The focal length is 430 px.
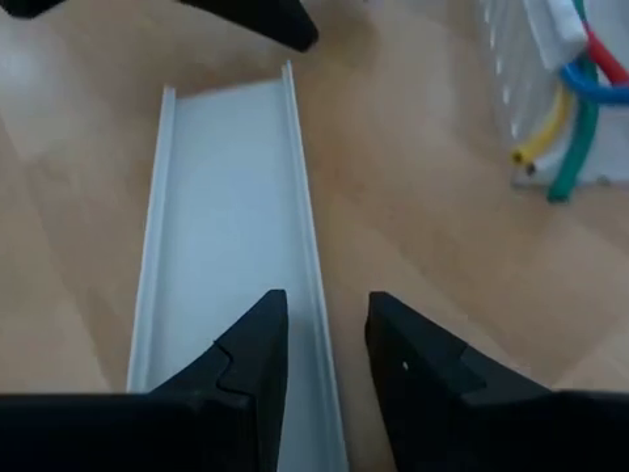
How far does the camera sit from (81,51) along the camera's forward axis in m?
0.20

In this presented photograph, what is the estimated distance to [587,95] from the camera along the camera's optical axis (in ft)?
0.35

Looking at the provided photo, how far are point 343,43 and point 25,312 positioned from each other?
0.16 m

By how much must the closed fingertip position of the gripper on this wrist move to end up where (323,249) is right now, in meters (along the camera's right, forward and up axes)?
(0.000, 0.017, 0.015)

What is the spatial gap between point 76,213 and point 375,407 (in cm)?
12.4

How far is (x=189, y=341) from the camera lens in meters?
0.12

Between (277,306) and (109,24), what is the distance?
19.7 cm

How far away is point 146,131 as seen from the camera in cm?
16.6

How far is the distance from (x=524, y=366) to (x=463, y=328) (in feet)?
0.05

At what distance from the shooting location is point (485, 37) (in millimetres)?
159

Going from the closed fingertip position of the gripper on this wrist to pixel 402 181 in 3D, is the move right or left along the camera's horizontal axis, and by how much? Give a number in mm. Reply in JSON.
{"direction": "right", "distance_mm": 26}

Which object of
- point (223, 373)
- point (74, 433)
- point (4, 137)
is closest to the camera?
point (74, 433)

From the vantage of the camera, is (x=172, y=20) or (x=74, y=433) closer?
(x=74, y=433)

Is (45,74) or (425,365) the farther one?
(45,74)

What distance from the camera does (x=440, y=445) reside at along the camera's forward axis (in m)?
0.07

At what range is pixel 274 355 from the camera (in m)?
0.08

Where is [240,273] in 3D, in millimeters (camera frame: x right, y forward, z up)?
(-22, 126, -11)

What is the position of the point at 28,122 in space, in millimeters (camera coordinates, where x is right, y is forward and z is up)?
(-128, 179, 51)

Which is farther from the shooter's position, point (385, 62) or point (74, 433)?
point (385, 62)

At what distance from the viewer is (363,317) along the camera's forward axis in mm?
114

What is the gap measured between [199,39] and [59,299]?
0.428 feet

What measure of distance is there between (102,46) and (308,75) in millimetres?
110

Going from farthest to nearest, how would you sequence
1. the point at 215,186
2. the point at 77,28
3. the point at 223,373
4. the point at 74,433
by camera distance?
the point at 77,28 → the point at 215,186 → the point at 223,373 → the point at 74,433

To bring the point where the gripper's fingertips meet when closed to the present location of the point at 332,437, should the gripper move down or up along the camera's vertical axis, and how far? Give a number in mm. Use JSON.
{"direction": "down", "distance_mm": 28}

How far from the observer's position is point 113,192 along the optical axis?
153 mm

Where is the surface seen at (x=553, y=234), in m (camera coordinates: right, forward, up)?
(0.065, 0.120, 0.001)

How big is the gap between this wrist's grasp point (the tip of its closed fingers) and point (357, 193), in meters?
0.04
